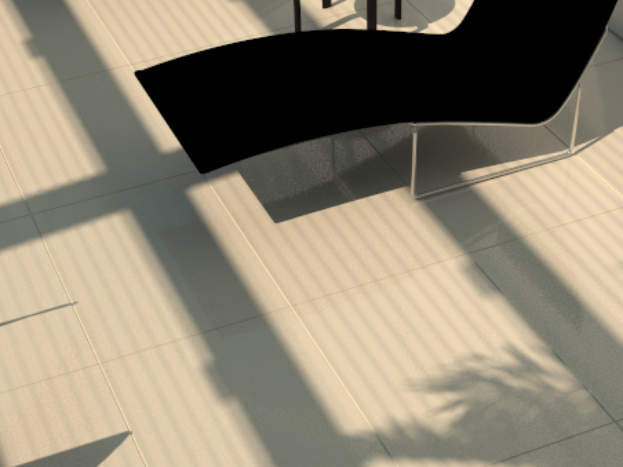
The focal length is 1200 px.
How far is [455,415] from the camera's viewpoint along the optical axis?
443cm

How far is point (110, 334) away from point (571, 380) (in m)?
1.84

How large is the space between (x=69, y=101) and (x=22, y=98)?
0.84 ft

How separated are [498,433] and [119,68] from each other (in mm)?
3300

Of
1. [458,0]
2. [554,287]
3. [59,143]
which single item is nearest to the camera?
[554,287]

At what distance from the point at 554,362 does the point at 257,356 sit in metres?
1.16

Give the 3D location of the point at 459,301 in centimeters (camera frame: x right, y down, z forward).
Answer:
(61, 28, 497)

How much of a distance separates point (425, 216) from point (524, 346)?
0.95 metres

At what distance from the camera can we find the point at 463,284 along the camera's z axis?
5.06 meters

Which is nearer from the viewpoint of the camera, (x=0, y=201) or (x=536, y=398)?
(x=536, y=398)

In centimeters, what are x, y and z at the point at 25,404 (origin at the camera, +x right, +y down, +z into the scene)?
(-110, 65, 456)

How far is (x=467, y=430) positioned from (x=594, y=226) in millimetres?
1405

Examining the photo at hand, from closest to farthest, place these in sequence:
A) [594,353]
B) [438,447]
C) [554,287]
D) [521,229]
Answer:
[438,447]
[594,353]
[554,287]
[521,229]

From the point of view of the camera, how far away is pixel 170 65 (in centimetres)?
571

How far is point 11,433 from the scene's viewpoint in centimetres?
443

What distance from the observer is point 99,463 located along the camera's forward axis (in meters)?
4.29

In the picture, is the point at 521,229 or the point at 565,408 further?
the point at 521,229

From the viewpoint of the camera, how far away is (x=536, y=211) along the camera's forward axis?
546 centimetres

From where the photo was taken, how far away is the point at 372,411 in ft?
14.6

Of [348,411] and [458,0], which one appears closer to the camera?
[348,411]

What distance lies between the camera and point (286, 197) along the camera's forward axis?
18.4 feet

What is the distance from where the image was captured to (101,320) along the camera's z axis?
4.95 metres

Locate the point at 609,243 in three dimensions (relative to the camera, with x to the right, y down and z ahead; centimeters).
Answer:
(128, 5, 525)
